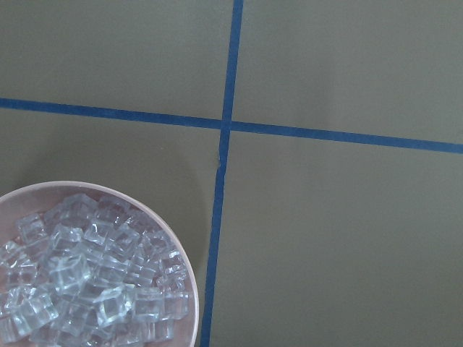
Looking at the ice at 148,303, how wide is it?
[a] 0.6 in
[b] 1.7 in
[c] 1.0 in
c
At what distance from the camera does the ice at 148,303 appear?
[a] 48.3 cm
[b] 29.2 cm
b
